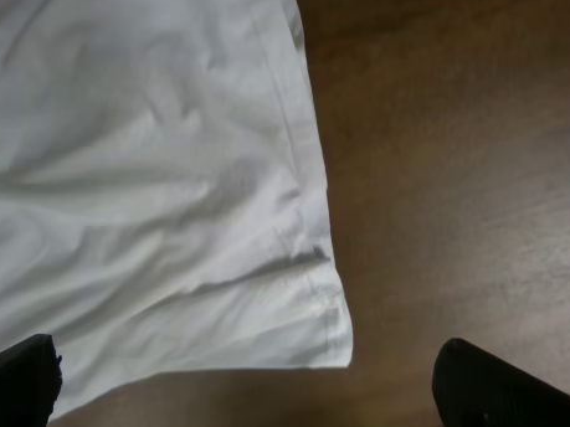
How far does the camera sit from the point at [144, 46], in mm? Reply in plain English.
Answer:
In camera coordinates, the point at [144, 46] has a depth of 267 millimeters.
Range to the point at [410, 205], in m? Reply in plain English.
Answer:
The z-distance from the camera to the point at [410, 205] is 0.289 meters.
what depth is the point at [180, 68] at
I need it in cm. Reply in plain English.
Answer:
The camera sees the point at [180, 68] at a depth of 27.1 centimeters.
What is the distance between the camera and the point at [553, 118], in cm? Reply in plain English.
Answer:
From where the picture was taken, the point at [553, 118] is about 27.0 centimeters away.
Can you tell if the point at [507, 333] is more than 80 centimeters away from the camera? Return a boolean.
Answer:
False
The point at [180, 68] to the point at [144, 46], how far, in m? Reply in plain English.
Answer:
Taking depth into account, the point at [180, 68] and the point at [144, 46] are 0.029 meters apart.
